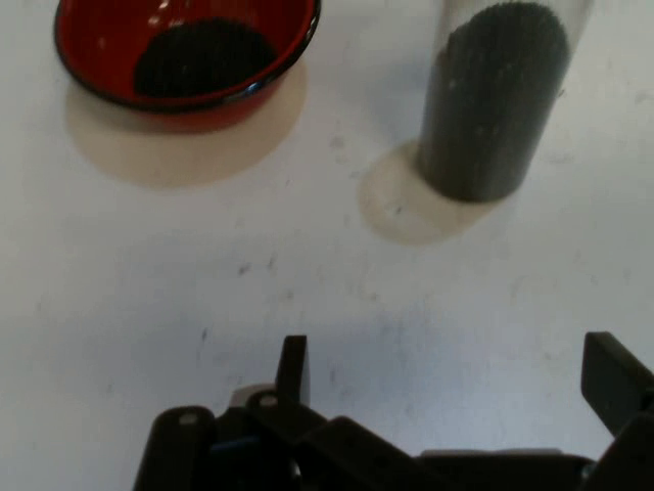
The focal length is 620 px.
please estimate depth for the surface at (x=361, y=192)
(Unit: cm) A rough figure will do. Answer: around 37 centimetres
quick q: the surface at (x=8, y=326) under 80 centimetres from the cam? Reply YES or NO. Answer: YES
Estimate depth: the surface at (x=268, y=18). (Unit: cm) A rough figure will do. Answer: around 42 centimetres
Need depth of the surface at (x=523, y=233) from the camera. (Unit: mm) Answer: around 345 millimetres
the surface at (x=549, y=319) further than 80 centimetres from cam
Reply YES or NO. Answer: NO
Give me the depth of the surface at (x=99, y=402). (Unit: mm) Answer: around 314 millimetres
